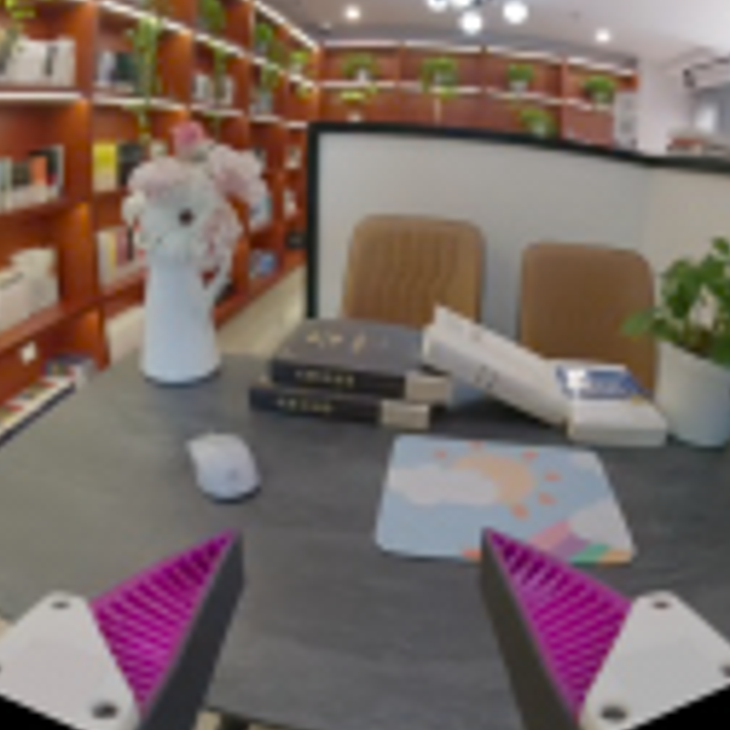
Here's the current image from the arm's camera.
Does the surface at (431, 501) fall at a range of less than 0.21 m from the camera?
Nope.
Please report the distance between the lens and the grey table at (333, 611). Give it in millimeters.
361 mm.
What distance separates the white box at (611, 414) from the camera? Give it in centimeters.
60.9 cm.
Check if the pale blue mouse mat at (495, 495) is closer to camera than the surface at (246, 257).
Yep.
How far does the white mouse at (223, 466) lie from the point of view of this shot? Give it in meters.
0.482 m.
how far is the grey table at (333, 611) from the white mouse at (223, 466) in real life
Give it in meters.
0.190 m.
